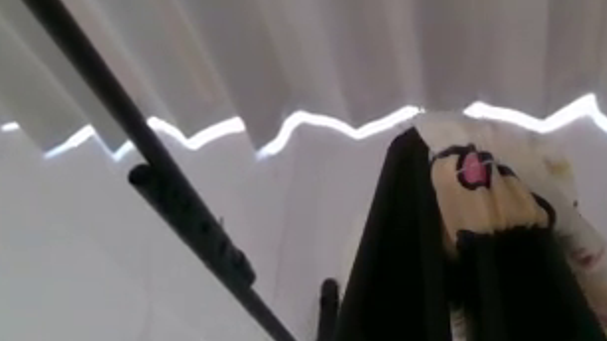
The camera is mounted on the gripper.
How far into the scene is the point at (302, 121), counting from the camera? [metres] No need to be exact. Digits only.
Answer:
1.51
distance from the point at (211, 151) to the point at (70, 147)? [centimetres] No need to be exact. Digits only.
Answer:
36
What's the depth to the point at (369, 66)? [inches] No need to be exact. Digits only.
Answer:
51
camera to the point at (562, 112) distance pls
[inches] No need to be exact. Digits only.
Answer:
52
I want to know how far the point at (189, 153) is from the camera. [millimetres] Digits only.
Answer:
1554
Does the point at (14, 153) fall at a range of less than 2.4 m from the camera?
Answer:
Yes
